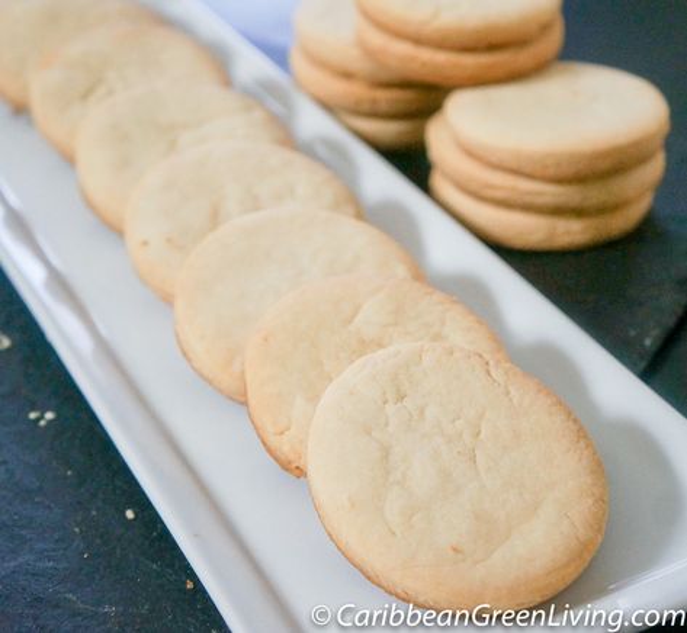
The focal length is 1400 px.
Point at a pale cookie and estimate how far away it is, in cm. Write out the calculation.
Pixel: (456, 479)
Opposite edges: (317, 410), (596, 549)
Span in the image = sqrt((596 - 317)**2 + (549 - 410)**2) = 312 px
True span ~ 6.4 cm
Depth = focal length * true span / span in the image = 1400 * 6.4 / 312 = 28.7 cm
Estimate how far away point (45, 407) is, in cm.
34.6
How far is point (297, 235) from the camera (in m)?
0.346
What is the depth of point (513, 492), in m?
0.286
